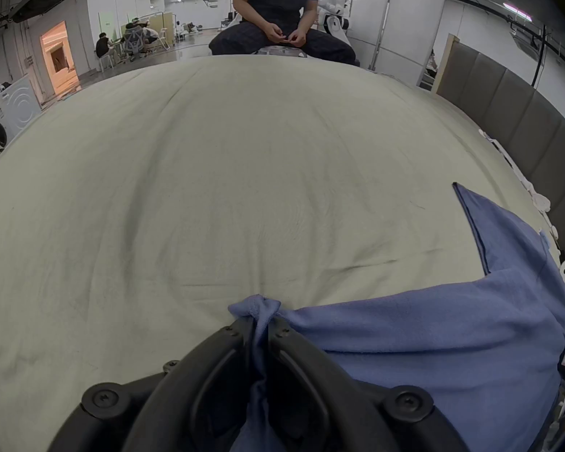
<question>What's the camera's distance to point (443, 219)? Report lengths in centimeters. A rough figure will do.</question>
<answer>16 cm</answer>
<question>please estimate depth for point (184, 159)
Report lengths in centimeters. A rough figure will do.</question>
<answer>16 cm</answer>
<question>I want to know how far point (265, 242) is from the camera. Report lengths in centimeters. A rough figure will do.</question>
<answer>12 cm</answer>
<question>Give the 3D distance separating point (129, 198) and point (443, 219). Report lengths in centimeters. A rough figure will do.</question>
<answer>28 cm</answer>
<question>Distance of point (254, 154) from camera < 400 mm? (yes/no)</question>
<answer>Yes</answer>
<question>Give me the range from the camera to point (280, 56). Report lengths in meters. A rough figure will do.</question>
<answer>0.56 m</answer>
